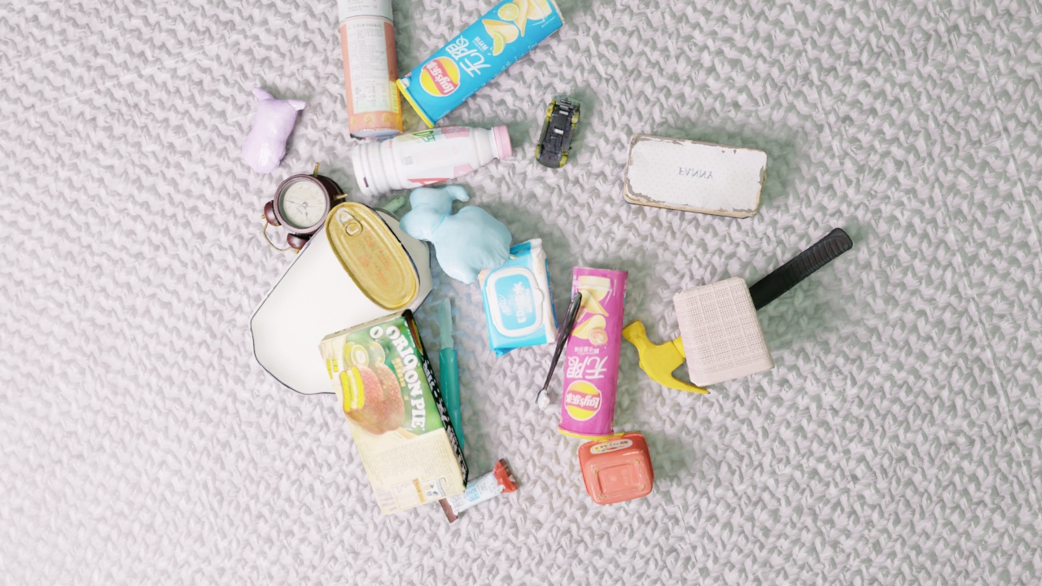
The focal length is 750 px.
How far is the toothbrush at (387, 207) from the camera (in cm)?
98.0
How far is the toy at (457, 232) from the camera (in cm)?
92.2
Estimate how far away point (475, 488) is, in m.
0.97
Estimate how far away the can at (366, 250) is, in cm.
91.8
